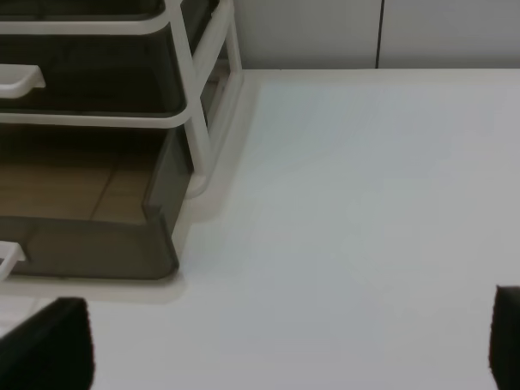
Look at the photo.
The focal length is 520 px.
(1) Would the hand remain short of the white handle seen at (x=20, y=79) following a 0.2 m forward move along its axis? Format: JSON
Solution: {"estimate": true}
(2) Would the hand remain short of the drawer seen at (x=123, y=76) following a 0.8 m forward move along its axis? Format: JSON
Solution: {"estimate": false}
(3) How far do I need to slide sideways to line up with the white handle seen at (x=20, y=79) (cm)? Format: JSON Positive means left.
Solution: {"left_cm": 21.4}
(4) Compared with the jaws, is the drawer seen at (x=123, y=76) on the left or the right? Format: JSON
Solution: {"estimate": "left"}
